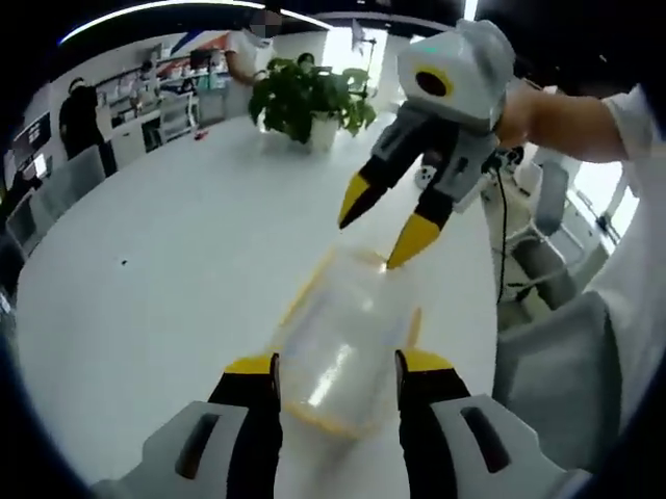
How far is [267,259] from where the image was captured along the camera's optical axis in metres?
0.31

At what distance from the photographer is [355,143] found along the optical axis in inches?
28.60

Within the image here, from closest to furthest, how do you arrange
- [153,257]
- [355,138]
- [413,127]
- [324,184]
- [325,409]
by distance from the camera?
[413,127]
[325,409]
[153,257]
[324,184]
[355,138]

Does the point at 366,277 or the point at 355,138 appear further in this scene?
the point at 355,138

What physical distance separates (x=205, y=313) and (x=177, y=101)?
2873mm

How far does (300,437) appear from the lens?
0.15 metres

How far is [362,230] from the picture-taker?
1.251ft

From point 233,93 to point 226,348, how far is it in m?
1.49

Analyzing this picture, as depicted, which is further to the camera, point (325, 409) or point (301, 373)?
point (301, 373)

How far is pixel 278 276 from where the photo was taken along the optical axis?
0.29 metres

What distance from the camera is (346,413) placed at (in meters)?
0.18

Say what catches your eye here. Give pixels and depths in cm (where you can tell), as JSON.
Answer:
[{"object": "white table", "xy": [156, 270], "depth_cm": 25.3}, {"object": "clear plastic container", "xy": [338, 348]}, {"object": "potted plant", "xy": [302, 99], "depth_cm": 45.3}]

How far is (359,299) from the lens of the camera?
28.0 centimetres

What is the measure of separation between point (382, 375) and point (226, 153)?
0.68 m

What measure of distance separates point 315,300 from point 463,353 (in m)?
0.21

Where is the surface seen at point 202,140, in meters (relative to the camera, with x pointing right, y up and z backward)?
(-0.527, 0.420, -0.658)

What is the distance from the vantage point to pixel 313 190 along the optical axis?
45.4 cm

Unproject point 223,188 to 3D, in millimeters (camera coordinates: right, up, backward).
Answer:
(-253, 133, -424)
